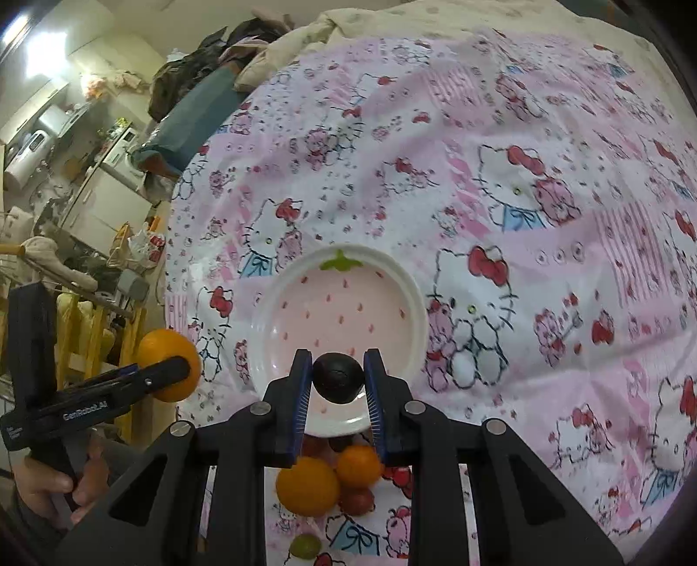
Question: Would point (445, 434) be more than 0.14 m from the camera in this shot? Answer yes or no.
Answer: No

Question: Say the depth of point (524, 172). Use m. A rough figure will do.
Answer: Close to 0.25 m.

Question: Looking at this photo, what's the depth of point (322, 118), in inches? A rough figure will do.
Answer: It's about 16 in away.

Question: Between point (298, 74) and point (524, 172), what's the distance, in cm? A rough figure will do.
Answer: Best guess: 55 cm.

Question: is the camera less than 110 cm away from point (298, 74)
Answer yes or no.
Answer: Yes

